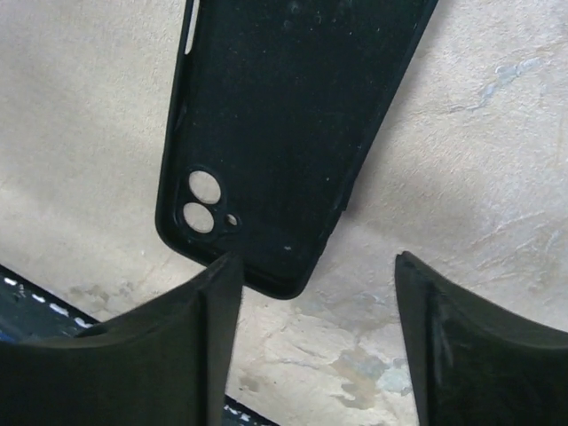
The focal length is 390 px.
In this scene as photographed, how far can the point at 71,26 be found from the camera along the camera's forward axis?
0.163 metres

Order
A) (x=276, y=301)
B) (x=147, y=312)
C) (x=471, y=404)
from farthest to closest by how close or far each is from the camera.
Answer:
1. (x=276, y=301)
2. (x=147, y=312)
3. (x=471, y=404)

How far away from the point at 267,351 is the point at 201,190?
3.91 inches

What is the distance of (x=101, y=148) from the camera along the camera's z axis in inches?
7.39

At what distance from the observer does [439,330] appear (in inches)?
3.53

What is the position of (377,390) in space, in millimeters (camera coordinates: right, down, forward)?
(51, 96, 202)

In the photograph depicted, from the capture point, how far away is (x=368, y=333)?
7.29 inches

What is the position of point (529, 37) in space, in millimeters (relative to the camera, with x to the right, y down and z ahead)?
(75, -54, 110)

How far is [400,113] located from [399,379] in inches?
5.36

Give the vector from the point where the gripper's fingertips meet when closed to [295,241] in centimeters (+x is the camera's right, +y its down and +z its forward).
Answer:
(-0.9, -0.5, 2.4)

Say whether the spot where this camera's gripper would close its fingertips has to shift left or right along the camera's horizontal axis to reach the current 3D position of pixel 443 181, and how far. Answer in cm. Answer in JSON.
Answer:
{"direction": "right", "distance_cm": 4.6}

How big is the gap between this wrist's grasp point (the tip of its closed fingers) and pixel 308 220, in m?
0.022

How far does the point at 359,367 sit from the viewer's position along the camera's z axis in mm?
198

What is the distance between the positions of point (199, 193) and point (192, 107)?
0.039 m

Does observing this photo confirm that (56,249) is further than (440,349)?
Yes

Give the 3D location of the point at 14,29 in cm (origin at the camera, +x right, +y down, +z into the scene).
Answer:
(-11.2, -7.7, 17.3)

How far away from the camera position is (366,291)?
17.4cm

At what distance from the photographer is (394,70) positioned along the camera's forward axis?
127mm

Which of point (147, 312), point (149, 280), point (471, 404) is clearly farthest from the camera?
point (149, 280)

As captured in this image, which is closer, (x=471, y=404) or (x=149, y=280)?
(x=471, y=404)

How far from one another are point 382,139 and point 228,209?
0.249 ft

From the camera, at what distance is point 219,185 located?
0.173 m

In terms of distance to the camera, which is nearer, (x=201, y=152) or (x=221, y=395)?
(x=221, y=395)

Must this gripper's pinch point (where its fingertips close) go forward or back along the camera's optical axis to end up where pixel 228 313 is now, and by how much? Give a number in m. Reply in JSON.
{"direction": "back", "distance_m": 0.022}

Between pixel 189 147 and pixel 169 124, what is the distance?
0.012 m

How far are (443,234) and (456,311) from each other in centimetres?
7.1

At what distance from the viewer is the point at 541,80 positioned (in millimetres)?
114
